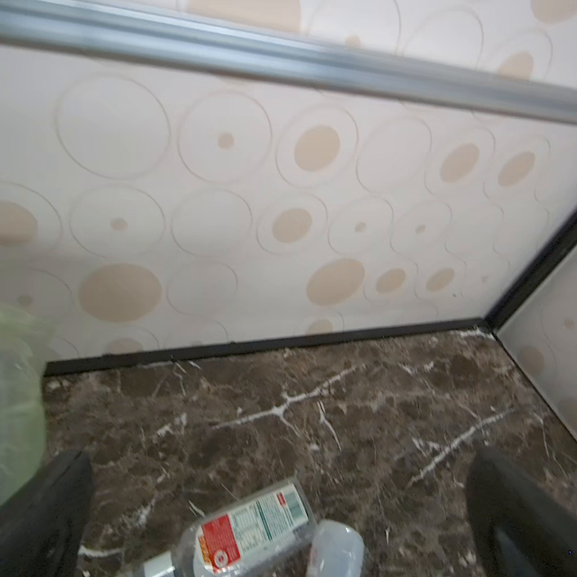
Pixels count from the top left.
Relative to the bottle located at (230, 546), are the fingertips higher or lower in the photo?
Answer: higher
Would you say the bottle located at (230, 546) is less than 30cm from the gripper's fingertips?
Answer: nope
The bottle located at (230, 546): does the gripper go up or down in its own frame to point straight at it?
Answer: down
